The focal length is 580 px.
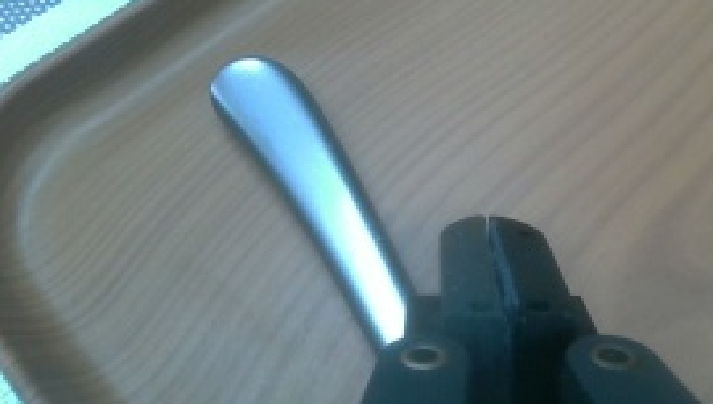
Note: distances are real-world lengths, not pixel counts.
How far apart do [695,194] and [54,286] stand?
133 millimetres

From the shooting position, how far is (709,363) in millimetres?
103

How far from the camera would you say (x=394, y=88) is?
0.131 m

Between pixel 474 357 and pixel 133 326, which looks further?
pixel 133 326

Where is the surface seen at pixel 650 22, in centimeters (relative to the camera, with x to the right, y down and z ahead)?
(7.1, -4.4, 13.2)

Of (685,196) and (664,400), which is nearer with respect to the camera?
(664,400)

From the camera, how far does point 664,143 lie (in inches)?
4.73

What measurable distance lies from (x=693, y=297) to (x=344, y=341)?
0.071 m

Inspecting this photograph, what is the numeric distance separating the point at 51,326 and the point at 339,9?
91mm

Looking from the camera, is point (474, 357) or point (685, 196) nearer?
point (474, 357)

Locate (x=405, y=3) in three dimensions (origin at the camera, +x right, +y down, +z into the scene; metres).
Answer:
(0.012, -0.047, 0.139)

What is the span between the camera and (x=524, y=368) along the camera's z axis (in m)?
0.075

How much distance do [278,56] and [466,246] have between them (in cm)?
7.1

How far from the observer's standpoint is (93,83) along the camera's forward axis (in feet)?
0.437

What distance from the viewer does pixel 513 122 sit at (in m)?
0.125

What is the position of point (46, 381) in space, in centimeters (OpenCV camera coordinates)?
(-5.4, 3.2, 10.7)

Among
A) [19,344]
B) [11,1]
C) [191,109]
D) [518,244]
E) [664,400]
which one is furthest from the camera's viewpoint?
[11,1]

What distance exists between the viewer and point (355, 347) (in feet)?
0.359

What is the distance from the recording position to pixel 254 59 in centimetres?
13.3

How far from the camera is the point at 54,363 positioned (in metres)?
0.111

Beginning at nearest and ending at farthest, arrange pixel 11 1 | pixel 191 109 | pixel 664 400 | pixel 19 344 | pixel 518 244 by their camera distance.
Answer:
pixel 664 400, pixel 518 244, pixel 19 344, pixel 191 109, pixel 11 1

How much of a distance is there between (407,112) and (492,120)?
19 millimetres

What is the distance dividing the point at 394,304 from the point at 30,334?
7.0 centimetres
